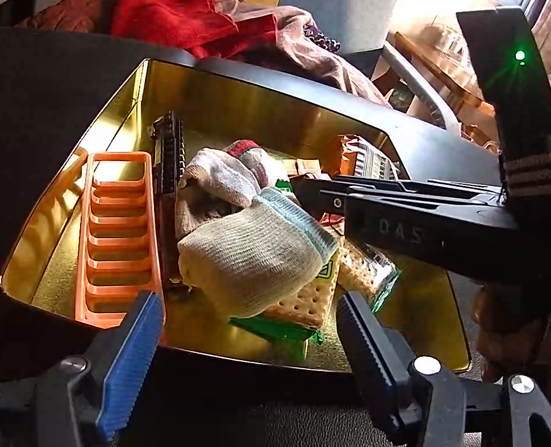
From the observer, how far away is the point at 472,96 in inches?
35.38

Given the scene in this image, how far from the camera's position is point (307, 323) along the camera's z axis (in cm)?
19.6

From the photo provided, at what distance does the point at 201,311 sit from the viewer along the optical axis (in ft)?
0.693

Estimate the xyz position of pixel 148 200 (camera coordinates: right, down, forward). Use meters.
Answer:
(-0.082, -0.014, 0.216)

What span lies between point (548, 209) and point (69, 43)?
0.563m

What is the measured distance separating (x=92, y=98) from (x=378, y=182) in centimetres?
31.0

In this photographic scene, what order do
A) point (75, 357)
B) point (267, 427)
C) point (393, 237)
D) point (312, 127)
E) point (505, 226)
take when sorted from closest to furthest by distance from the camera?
point (75, 357)
point (505, 226)
point (393, 237)
point (267, 427)
point (312, 127)

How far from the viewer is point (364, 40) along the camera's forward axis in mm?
967

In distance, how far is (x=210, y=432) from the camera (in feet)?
0.554

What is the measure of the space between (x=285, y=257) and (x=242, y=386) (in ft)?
0.289

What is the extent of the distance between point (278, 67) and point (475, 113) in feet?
4.409

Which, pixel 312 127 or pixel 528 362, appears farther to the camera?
pixel 312 127

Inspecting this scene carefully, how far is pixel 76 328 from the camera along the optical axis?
5.01 inches

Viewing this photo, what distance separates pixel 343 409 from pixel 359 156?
0.196 meters

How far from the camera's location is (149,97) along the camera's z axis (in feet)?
1.074

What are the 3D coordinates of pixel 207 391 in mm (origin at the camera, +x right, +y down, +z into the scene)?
(-38, 99, 185)

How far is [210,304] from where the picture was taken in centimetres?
21.6

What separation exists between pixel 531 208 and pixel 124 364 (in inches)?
5.35

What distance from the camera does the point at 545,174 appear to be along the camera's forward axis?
9.2 cm

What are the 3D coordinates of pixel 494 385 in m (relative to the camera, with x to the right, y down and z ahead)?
(0.060, 0.044, 0.073)

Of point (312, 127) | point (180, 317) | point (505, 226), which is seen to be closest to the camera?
point (505, 226)

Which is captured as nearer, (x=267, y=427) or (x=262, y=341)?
(x=267, y=427)

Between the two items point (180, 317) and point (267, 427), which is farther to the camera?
point (180, 317)
